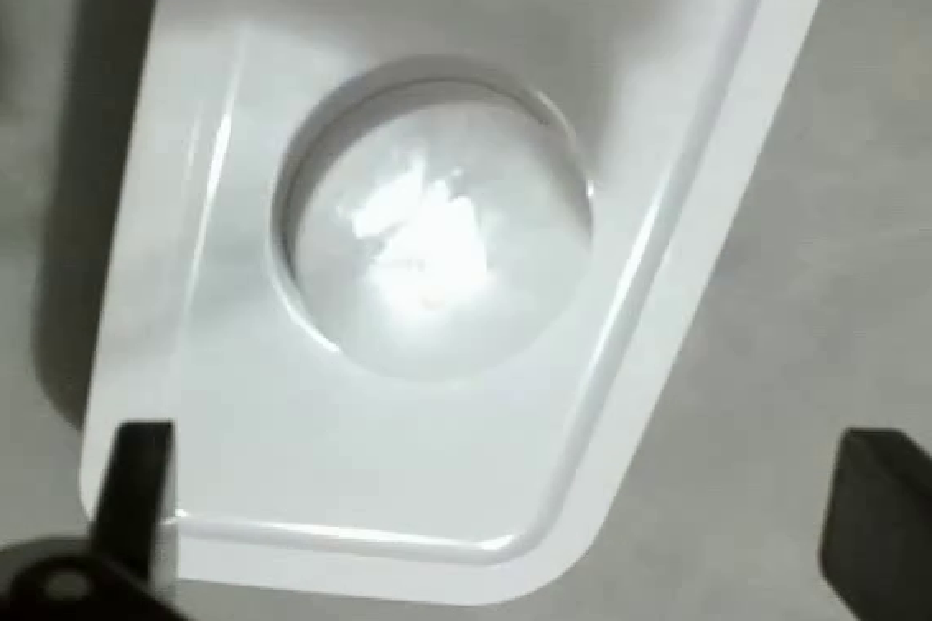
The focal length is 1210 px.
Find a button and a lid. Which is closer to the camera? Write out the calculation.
Button: at (442, 233), depth: about 20.1 cm
Lid: at (371, 458), depth: about 23.2 cm
Depths: 20.1 < 23.2
Closer: button
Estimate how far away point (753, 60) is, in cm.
20.1
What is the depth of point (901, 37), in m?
0.24
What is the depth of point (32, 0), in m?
0.21
